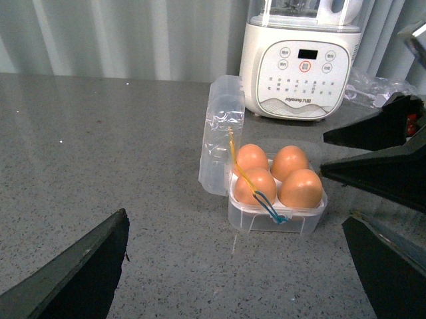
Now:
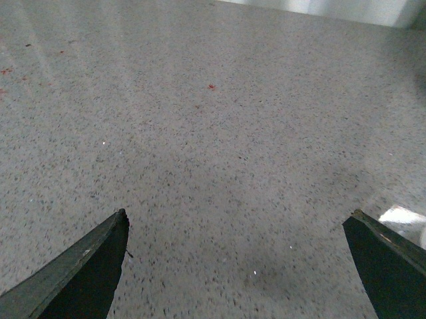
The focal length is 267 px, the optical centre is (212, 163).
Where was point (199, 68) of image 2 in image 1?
[92, 112]
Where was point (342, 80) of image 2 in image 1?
[193, 110]
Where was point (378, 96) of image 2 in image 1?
hidden
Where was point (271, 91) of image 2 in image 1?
[144, 119]
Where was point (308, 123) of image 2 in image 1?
[168, 132]
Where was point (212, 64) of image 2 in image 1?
[102, 109]
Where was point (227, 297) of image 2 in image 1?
[108, 212]
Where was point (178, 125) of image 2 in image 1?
[75, 142]
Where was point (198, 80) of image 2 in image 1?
[91, 119]
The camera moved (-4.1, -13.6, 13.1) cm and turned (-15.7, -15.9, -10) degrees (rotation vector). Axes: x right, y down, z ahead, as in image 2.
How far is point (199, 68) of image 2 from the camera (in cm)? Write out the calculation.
Same point in image 1: (92, 112)
Lens distortion: small
Corrected for the turn = (92, 112) rotated by (15.7, 15.9, 10) degrees = (183, 22)
Shift in y = 22 - 68 = -46 px
Pixels from centre = 22 - 163 = -141 px
Depth = (focal length * move down - pixels from centre * move ahead) / shift = (267 * (-13.6) - (-141) * 13.1) / (-46) = (-3631.2 - (-1847.1)) / (-46) = -1784.1 / (-46) = 38.8 cm
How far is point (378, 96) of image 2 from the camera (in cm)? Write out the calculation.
Same point in image 1: hidden, so can't triangulate
Depth by eye ~ 34.6 cm
